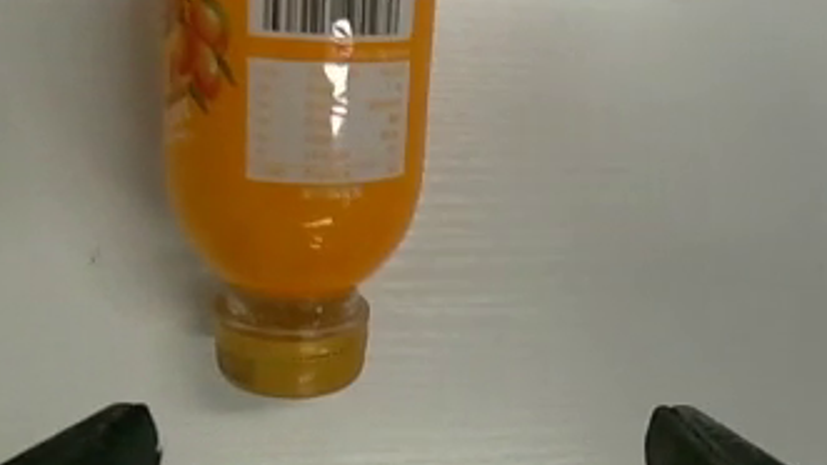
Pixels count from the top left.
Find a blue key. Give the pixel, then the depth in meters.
not found

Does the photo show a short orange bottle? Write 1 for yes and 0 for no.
1

